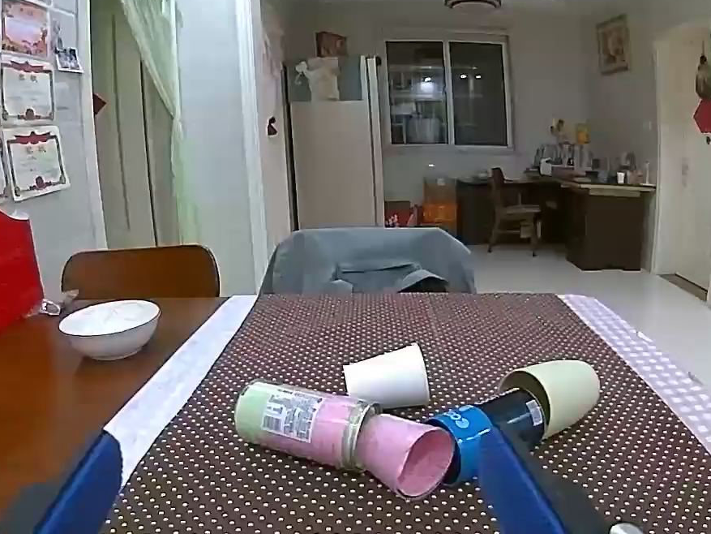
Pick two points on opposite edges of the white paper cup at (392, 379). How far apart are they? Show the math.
True size ≈ 8.8 cm
Endpoints: (346, 389), (427, 373)
Size in pixels = sqrt((427 - 346)^2 + (389 - 373)^2) = 83 px
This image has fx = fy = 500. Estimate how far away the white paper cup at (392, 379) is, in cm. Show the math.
Distance from the camera = focal length * true size / size in pixels = 500 * 8.8 / 83 = 53.0 cm
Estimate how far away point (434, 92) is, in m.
4.75
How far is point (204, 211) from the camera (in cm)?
256.4
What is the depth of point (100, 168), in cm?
237.2
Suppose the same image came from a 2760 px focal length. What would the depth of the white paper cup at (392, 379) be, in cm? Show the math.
Distance from the camera = focal length * true size / size in pixels = 2760 * 8.8 / 83 = 292.6 cm
